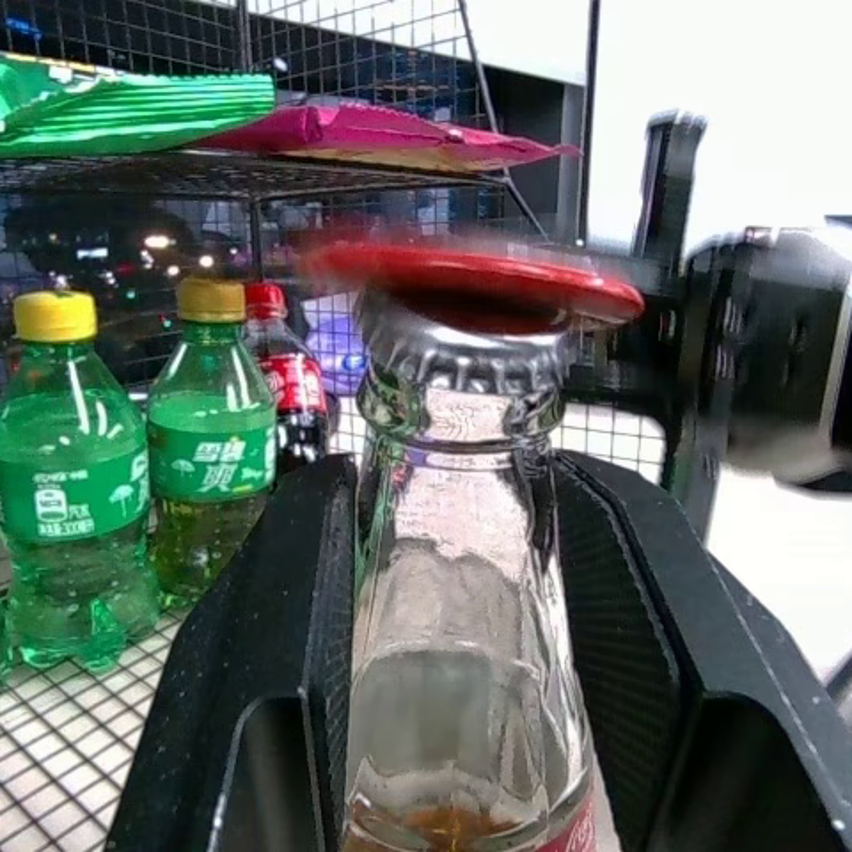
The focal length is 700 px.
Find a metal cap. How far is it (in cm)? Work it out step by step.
Pixel: (432, 354)
Endpoints: (363, 333), (573, 358)
Size in pixels = √((573 - 363)² + (358 - 333)²) = 211 px
Physical size ≈ 2.8 cm
Distance = focal length × physical size / size in pixels = 700 × 2.8 / 211 = 9.3 cm
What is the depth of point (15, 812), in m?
0.227
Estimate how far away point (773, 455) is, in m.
0.167
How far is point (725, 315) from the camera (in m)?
0.158
